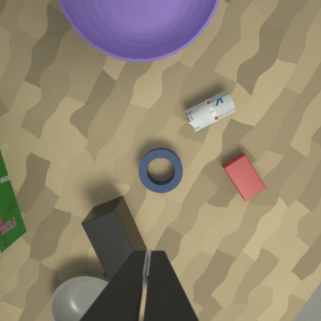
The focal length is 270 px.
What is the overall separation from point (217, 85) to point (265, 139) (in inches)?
3.34

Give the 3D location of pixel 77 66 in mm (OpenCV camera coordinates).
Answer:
(-93, -106, 302)

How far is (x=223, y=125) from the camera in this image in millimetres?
308

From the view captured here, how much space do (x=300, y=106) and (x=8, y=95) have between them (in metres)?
0.336

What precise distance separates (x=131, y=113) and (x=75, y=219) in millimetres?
149

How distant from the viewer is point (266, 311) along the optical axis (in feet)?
1.155

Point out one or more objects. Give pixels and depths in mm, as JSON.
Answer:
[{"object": "battery", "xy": [210, 110], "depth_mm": 280}, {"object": "bowl", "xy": [76, 296], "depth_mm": 352}, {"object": "block", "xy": [113, 234], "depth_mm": 284}]

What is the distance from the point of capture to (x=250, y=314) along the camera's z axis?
1.160 ft

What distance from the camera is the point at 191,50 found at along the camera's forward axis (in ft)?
0.965

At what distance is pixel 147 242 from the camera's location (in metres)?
0.339

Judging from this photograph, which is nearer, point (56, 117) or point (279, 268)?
point (56, 117)

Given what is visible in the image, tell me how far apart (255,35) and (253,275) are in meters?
0.293

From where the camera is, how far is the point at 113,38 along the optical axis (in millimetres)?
281

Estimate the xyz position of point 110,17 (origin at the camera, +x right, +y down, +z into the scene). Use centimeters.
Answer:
(-5.4, -15.3, 28.6)

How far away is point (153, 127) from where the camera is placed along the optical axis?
1.021ft

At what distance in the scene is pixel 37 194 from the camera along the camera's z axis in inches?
13.05
